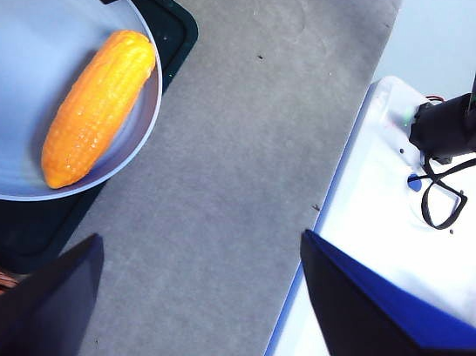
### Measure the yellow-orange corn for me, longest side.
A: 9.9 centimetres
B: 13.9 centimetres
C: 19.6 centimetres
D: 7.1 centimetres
B: 13.9 centimetres

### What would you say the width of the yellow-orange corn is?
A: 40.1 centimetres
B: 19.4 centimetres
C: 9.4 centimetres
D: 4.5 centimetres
D: 4.5 centimetres

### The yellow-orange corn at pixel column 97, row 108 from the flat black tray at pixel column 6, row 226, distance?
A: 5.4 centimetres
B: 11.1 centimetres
B: 11.1 centimetres

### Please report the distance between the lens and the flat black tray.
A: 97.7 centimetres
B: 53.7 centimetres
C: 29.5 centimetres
C: 29.5 centimetres

